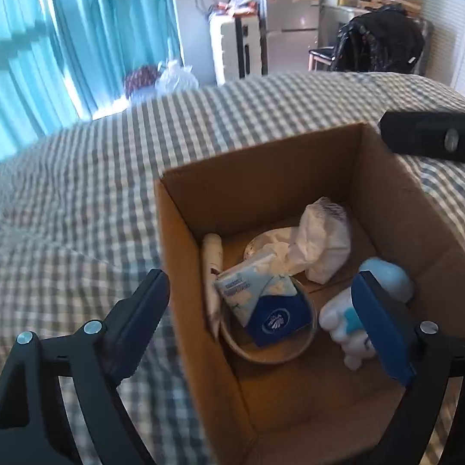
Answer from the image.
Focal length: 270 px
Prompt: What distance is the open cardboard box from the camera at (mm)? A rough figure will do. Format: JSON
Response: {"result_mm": 268}

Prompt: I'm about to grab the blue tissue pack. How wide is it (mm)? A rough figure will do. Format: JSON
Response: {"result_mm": 55}

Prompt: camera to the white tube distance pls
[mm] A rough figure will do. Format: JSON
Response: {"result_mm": 226}

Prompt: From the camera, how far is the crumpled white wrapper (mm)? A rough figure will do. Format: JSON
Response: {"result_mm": 233}

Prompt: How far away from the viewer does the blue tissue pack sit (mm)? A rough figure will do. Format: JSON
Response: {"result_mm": 201}

